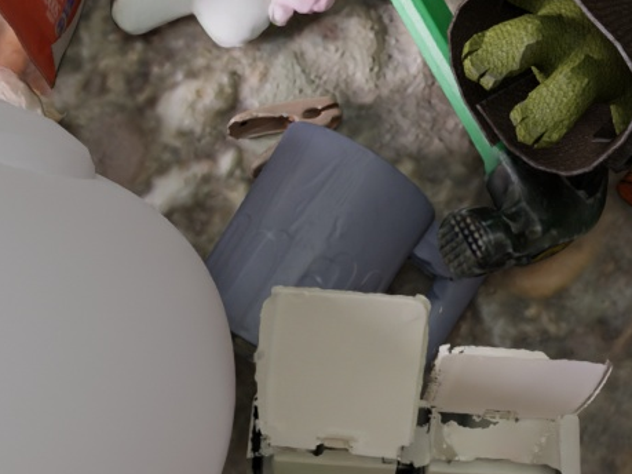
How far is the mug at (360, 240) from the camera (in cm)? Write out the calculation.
Opposite edges: (240, 205), (451, 331)
True size ≈ 11.8 cm
Size in pixels = √((451 − 240)² + (331 − 205)²) = 246 px
Focal length ≈ 1260 px
Distance from the camera = focal length × true size / size in pixels = 1260 × 11.8 / 246 = 60.4 cm
